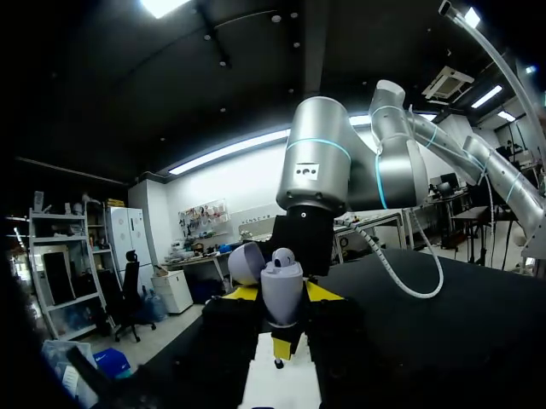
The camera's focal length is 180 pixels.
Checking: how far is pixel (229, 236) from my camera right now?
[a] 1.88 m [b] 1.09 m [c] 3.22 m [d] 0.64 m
[c] 3.22 m

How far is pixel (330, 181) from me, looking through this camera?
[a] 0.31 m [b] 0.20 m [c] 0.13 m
[b] 0.20 m

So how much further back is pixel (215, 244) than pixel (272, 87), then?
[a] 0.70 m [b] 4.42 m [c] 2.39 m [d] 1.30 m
[a] 0.70 m

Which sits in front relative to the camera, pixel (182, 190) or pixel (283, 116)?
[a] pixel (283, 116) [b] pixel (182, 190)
[a] pixel (283, 116)

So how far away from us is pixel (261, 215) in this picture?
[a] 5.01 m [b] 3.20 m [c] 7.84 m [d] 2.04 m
[b] 3.20 m

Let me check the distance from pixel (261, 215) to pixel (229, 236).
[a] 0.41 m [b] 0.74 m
[b] 0.74 m

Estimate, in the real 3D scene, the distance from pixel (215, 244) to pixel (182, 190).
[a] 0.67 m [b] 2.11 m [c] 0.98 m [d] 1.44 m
[d] 1.44 m

